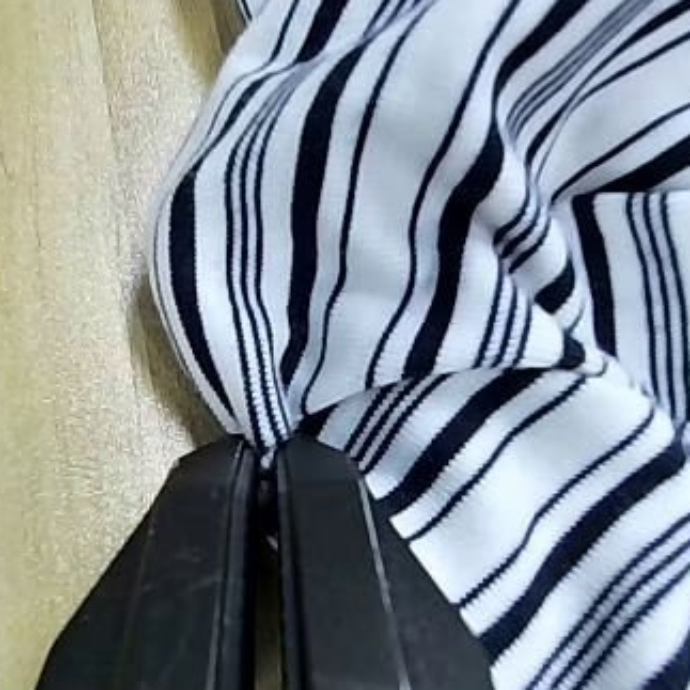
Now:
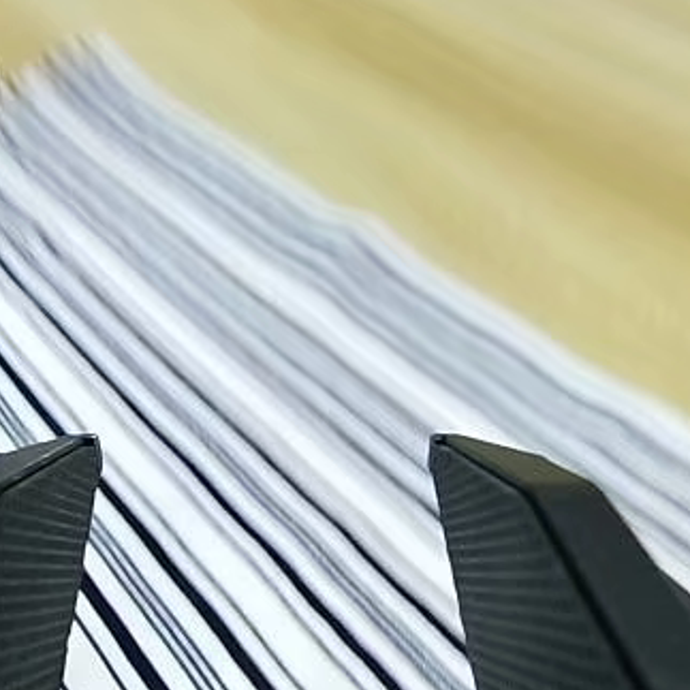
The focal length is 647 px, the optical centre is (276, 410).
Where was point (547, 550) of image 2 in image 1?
on the gripper
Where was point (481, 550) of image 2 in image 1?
on the gripper
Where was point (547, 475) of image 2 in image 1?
on the gripper
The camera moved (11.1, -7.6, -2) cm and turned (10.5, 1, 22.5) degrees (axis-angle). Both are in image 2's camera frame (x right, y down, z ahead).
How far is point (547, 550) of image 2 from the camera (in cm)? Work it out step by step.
Match in image 1: it moves with the camera, so can't triangulate
Depth: about 6.5 cm
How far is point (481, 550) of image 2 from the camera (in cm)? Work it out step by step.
Match in image 1: it moves with the camera, so can't triangulate
Depth: about 8.4 cm
